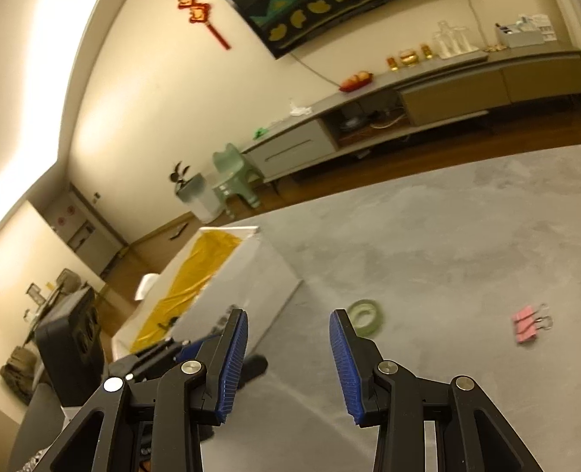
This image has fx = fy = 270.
Query: What's the distance from my viewpoint to the spot at pixel x=125, y=286 in meters? Roughly is fine.
Result: 3.0 meters
Query: I'm checking: the spot at pixel x=298, y=195 further than 3 meters from the camera?
Result: no
Query: What's the length of the vector from the spot at pixel x=365, y=198 to the spot at pixel x=376, y=382 in meters? Roughly is fine.
Result: 0.4 meters
Query: Depth reading at the spot at pixel x=446, y=266 in meters? Roughly is fine.
Result: 0.3 meters
Query: Note to self: check how much farther the spot at pixel x=365, y=198 is from the camera than the spot at pixel x=376, y=382. [meters] Roughly is fine.
Result: 0.4 meters
Query: From where this photo was taken, how far away is the spot at pixel x=350, y=86 in meters? Roughly is fine.
Result: 1.4 meters
Query: distance from camera to the spot at pixel x=320, y=158 in meters? Roughly is fine.
Result: 1.6 meters
